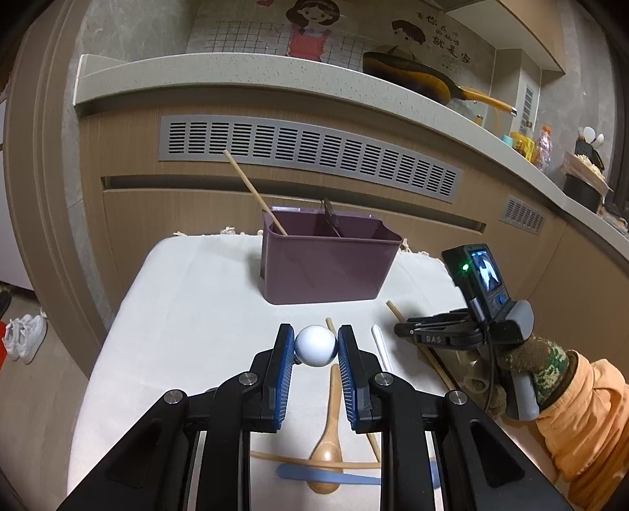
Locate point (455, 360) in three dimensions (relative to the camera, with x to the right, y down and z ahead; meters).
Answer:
(0.195, 0.143, 0.280)

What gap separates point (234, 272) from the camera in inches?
14.30

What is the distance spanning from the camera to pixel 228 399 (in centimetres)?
6.5

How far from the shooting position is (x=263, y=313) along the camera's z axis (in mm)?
305

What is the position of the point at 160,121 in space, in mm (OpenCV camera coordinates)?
(-255, -226, 310)

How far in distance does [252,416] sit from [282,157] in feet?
1.275

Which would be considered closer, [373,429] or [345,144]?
[373,429]

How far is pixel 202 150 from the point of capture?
0.354 meters

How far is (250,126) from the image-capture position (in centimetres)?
35.0

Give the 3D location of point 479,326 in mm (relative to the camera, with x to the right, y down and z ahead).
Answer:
(154, 65, 186)

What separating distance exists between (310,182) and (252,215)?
0.118 meters

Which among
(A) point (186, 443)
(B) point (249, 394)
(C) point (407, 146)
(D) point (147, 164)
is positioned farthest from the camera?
(C) point (407, 146)

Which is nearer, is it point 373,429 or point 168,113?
point 373,429

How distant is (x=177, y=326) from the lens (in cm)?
25.1

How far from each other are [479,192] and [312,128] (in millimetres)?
408

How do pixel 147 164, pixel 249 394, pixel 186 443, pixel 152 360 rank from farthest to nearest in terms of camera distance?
pixel 147 164 → pixel 152 360 → pixel 249 394 → pixel 186 443

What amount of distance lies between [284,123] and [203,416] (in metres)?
0.396

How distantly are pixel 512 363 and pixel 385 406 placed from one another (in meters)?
0.193

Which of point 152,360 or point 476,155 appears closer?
point 152,360

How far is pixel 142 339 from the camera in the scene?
0.719ft

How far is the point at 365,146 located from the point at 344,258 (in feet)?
0.714

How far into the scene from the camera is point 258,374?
0.265 feet

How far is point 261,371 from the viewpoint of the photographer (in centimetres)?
8.3
